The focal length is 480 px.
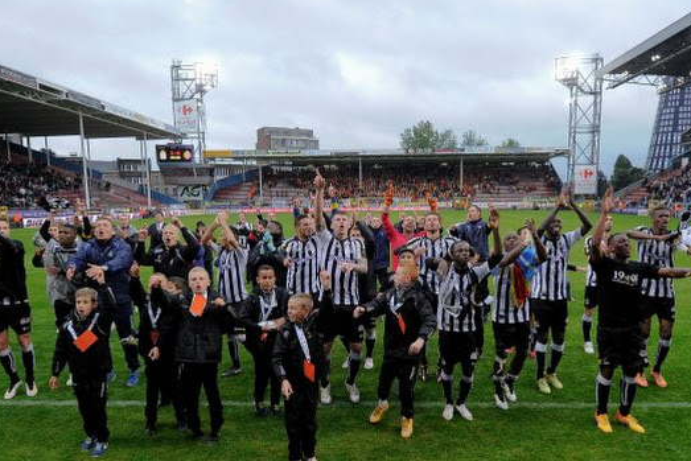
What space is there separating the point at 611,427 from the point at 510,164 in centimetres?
6477

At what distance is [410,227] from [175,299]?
475 cm

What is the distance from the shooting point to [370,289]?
24.2 ft

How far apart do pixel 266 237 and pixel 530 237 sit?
3.97m

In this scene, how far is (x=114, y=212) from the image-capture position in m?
39.8

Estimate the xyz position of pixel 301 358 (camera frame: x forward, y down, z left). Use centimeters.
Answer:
(441, 119, 41)

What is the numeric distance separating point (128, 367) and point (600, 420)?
602 cm

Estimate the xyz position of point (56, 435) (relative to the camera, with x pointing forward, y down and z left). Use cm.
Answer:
(509, 223, 315)

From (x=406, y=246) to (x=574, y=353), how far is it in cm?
350

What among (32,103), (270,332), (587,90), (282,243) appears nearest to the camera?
(270,332)

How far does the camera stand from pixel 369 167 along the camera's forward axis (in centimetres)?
6753

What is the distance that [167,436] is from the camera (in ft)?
16.5

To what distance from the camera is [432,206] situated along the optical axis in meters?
7.73

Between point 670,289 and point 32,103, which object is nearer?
point 670,289

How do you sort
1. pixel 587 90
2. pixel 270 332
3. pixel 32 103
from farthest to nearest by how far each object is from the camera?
pixel 587 90, pixel 32 103, pixel 270 332

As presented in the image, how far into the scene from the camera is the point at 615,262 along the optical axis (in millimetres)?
5101

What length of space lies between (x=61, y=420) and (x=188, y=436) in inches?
64.9

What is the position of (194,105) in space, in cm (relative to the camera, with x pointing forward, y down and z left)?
(6400, -1645, 1990)

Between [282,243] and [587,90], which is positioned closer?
[282,243]

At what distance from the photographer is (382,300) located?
204 inches

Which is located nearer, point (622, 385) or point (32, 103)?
point (622, 385)

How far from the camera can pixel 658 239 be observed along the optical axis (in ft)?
19.5

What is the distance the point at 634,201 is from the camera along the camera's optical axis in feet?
163
